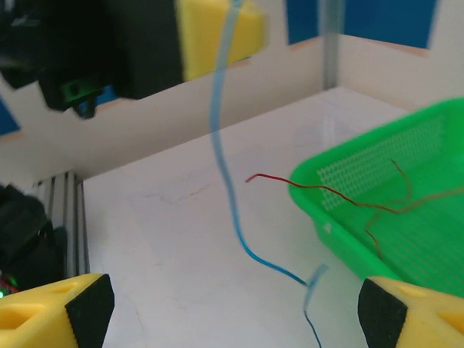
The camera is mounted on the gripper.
**Question:** Euclidean distance, fingertips → the green basket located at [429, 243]?
**Answer:** 382 millimeters.

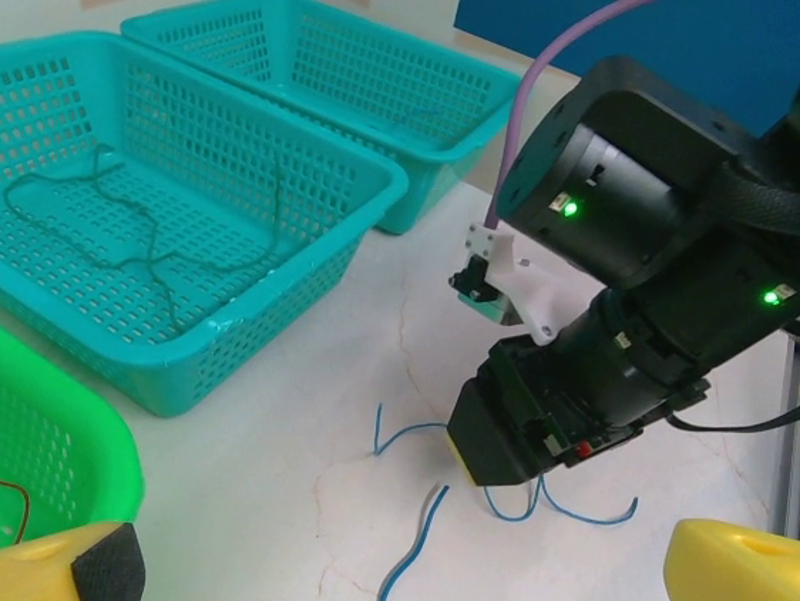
**Question:** Euclidean distance, fingertips → the green basket located at [20, 423]?
**Answer:** 251 millimeters.

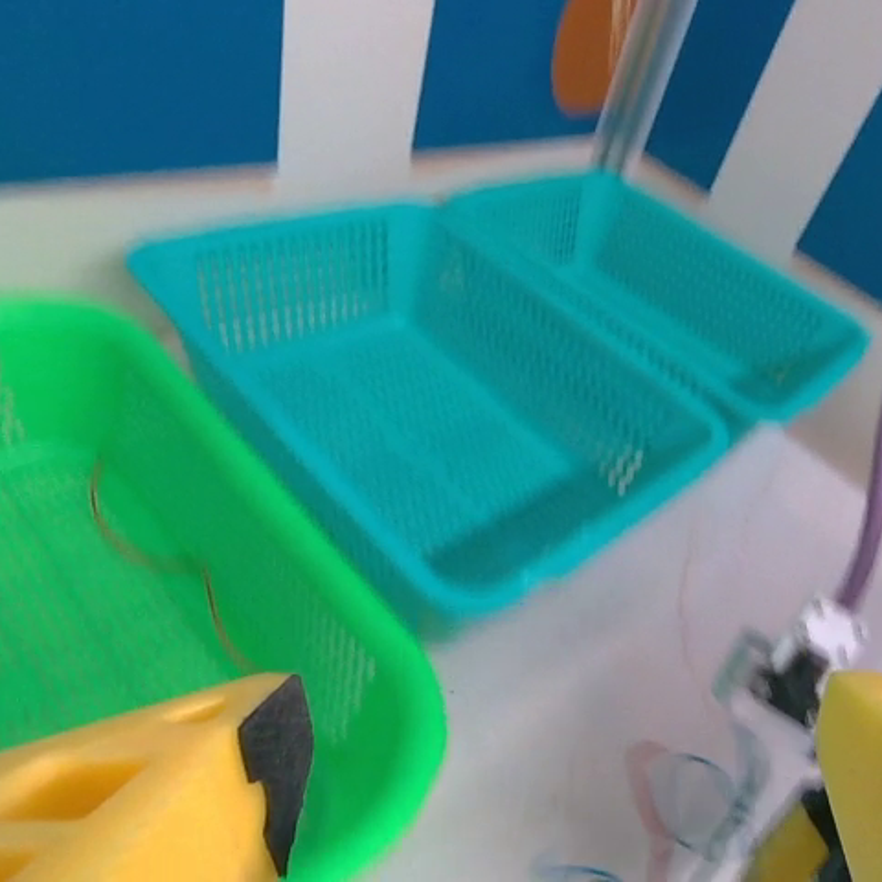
**Question:** Euclidean distance, fingertips → the green basket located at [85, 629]?
**Answer:** 378 millimeters.

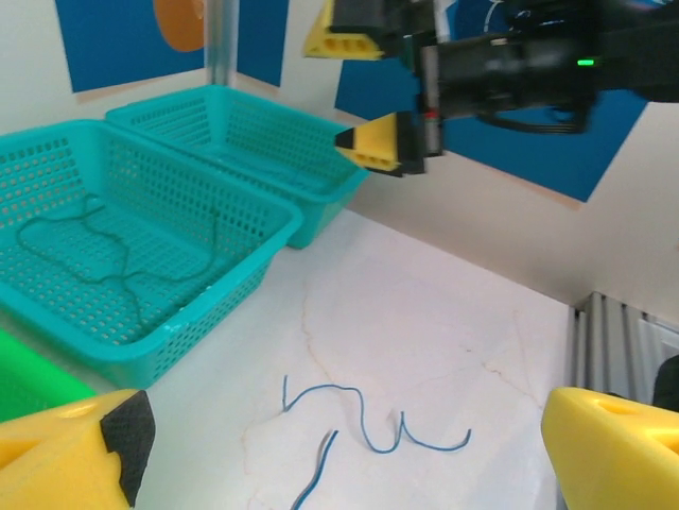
**Question:** Euclidean distance, fingertips → the green basket located at [34, 387]?
**Answer:** 269 millimeters.

